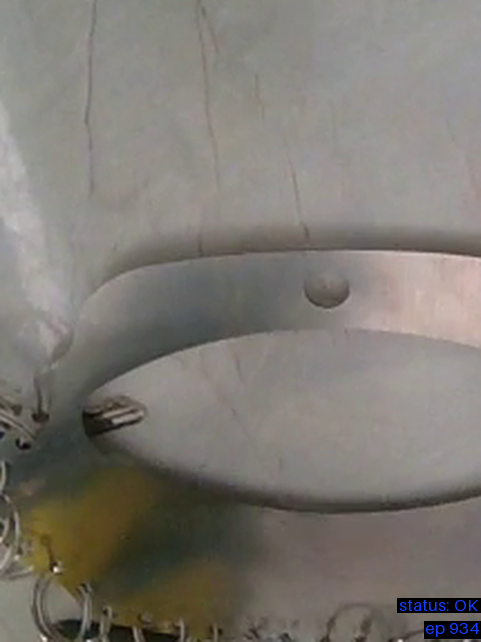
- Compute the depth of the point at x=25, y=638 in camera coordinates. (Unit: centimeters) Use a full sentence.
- In camera coordinates, the point at x=25, y=638 has a depth of 26.2 cm.
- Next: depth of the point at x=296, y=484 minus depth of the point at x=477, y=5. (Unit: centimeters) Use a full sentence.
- The range offset of the point at x=296, y=484 beyond the point at x=477, y=5 is 6.3 cm.
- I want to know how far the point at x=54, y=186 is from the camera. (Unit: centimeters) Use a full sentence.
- The photo places the point at x=54, y=186 at a depth of 18.2 cm.
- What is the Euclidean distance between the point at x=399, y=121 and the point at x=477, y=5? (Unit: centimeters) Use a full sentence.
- The distance from the point at x=399, y=121 to the point at x=477, y=5 is 2.5 cm.
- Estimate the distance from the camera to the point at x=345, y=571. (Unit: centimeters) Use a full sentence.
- By my estimate, the point at x=345, y=571 is 22.5 cm from the camera.
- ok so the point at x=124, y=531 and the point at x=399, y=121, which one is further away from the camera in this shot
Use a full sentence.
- Given the point at x=124, y=531 and the point at x=399, y=121, the farther one from the lens is the point at x=124, y=531.
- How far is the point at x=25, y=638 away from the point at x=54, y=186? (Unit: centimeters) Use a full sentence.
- distance from the point at x=25, y=638 to the point at x=54, y=186 is roughly 14.7 cm
